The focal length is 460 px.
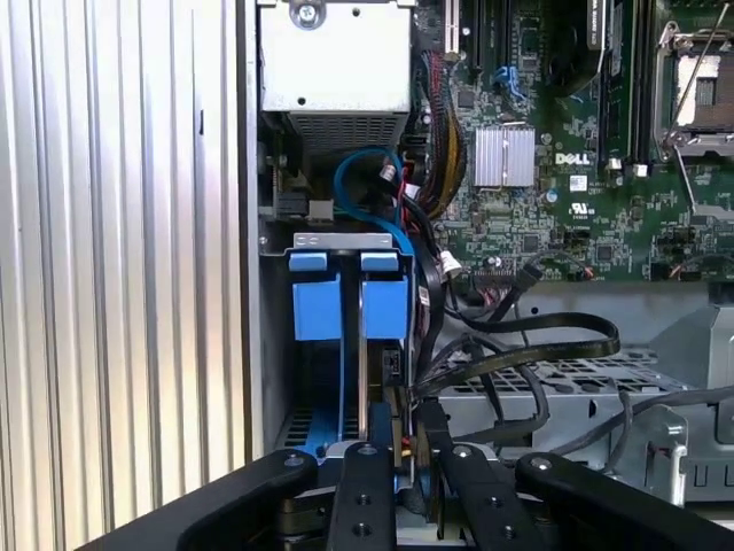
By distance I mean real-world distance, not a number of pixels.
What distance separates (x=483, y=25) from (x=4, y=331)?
0.429 metres

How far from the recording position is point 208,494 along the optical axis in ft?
0.312

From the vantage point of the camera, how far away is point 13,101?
337 mm

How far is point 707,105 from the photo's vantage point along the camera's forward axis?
33.7 centimetres

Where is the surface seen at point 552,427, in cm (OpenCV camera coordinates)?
(11.2, 8.9, 27.3)

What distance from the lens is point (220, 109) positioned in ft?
1.140

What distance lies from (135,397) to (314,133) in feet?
0.872

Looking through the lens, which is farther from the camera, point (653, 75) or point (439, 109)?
point (653, 75)

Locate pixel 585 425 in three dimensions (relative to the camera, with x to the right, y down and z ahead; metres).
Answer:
(0.131, 0.087, 0.272)

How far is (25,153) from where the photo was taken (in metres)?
0.340

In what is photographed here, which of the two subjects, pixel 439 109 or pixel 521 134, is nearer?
pixel 439 109

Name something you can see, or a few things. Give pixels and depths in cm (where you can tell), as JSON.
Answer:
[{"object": "dark cable plug", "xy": [528, 277]}, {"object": "disk", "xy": [384, 308], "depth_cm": 20.5}]

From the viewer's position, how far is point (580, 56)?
26.9cm

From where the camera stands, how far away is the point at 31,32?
335 mm

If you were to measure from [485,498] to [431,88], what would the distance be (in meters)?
0.227

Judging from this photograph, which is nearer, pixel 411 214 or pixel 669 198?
pixel 411 214

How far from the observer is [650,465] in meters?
0.234

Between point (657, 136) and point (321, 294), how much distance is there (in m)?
0.296
